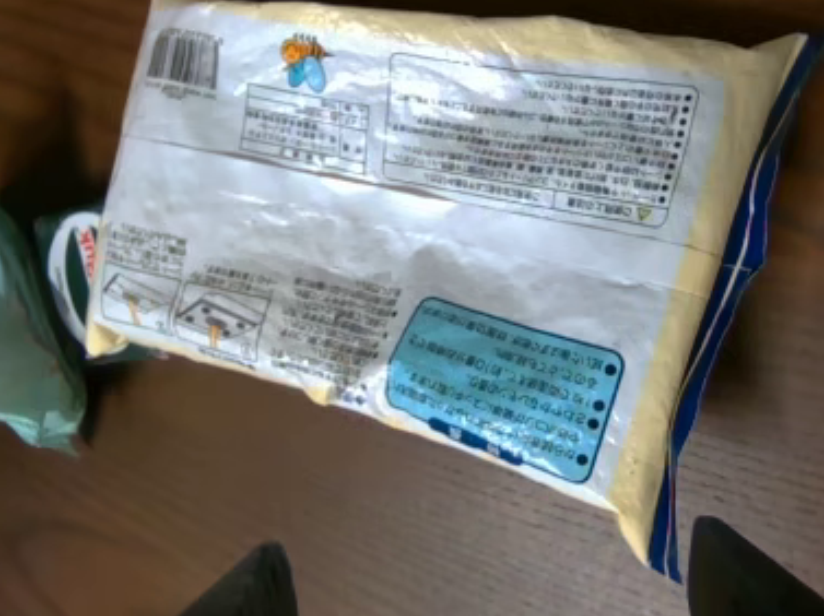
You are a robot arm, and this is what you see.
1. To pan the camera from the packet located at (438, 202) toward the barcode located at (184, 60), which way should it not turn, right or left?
Right.
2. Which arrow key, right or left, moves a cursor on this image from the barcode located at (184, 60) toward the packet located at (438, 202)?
Right.
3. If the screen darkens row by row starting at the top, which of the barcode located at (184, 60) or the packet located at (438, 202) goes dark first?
The barcode.
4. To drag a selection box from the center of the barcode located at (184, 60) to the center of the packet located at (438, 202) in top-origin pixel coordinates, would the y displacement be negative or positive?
Positive.
